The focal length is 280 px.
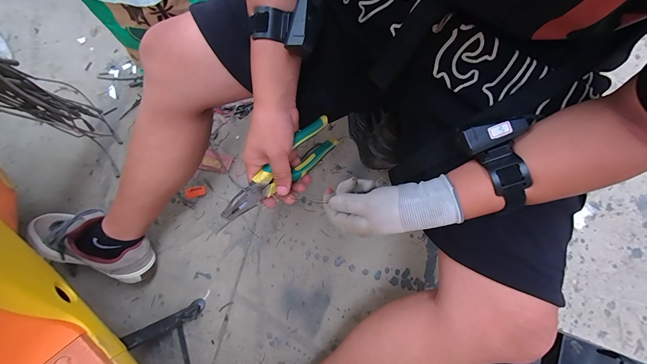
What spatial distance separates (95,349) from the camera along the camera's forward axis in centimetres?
41.8

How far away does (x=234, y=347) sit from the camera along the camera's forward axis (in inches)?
24.63

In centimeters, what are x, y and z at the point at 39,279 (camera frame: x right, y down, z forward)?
(-42.6, 14.7, 42.3)

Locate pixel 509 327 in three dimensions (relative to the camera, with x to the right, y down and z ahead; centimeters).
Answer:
(21.7, 17.0, 33.0)

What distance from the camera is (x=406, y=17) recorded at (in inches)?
12.75

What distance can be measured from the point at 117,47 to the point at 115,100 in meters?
0.15

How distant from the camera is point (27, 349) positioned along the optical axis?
375mm

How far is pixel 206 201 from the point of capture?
0.69 m

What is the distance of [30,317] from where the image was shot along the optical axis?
381 millimetres

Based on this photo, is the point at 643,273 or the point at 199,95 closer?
the point at 199,95

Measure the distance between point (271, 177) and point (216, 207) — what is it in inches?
14.04

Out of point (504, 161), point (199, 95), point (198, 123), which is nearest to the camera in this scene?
point (504, 161)

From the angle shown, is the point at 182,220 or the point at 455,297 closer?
the point at 455,297

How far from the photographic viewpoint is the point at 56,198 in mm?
698

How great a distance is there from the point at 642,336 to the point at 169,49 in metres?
1.07

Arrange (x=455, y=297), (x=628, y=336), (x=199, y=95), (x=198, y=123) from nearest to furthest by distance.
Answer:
(x=455, y=297) < (x=199, y=95) < (x=198, y=123) < (x=628, y=336)

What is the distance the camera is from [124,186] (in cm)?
51.7

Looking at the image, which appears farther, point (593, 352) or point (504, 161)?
point (593, 352)

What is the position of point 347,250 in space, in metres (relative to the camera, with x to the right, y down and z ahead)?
(0.057, 0.162, 0.665)

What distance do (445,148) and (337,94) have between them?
18.4 cm

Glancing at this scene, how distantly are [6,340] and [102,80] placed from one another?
63.8 cm

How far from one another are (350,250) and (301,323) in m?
0.20

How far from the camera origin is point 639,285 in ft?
2.08
